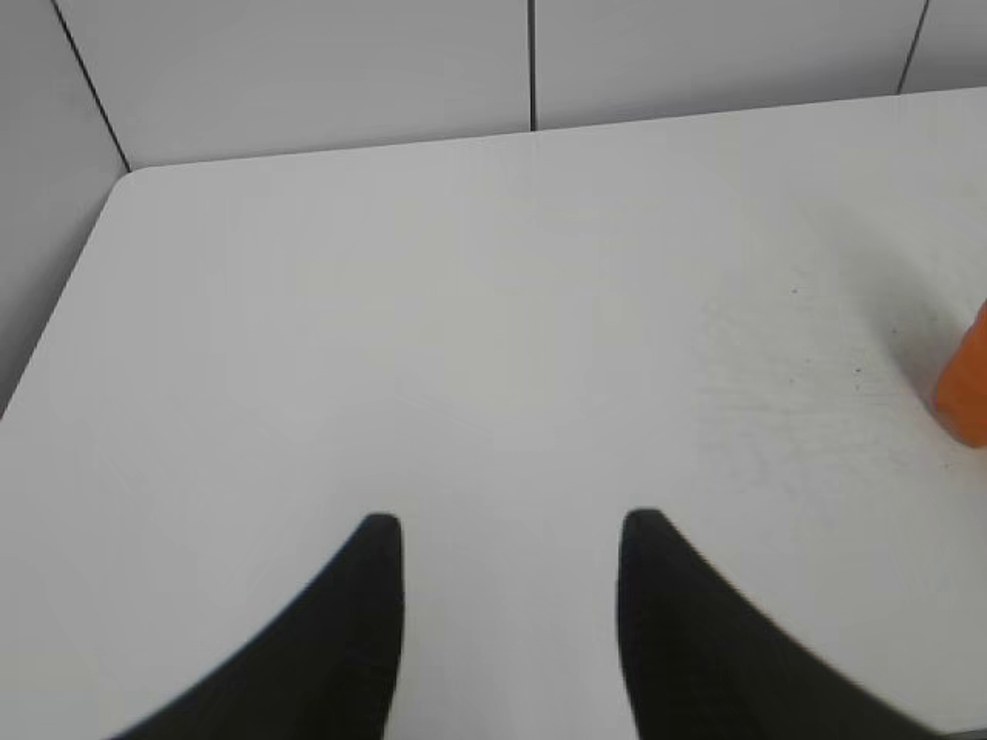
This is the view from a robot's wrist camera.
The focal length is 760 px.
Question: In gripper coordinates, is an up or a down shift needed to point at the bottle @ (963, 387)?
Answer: Down.

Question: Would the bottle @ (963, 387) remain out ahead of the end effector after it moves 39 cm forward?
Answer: No.

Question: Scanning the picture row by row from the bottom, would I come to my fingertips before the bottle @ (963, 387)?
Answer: Yes.

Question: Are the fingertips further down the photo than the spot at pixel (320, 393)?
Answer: Yes.

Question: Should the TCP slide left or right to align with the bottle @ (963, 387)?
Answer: Right.

